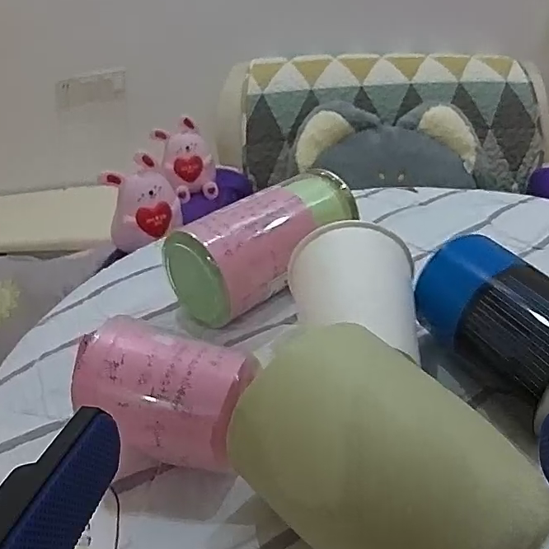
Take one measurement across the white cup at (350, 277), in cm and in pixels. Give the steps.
True size ~ 6.9 cm
Edge pixels: (291, 259), (413, 298)
Apparent size = sqrt((413 - 291)**2 + (298 - 259)**2) = 128 px
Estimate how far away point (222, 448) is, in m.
0.189
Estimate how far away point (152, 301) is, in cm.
34.5
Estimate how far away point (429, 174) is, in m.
0.935
